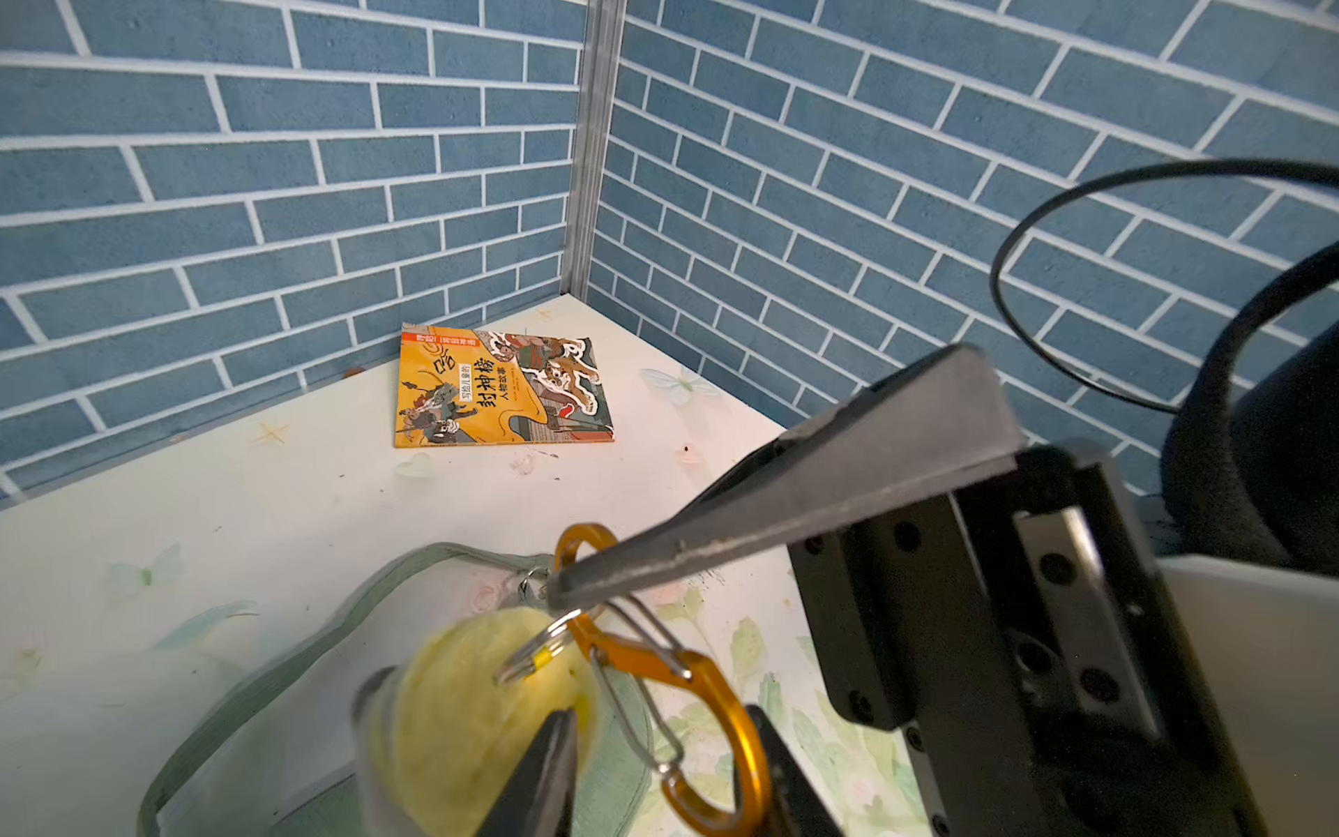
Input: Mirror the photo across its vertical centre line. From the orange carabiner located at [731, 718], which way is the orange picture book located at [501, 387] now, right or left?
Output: right
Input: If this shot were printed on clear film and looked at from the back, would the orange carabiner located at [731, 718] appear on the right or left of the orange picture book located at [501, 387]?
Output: left
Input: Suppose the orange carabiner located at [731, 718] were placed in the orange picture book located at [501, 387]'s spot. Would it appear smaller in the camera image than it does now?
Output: yes
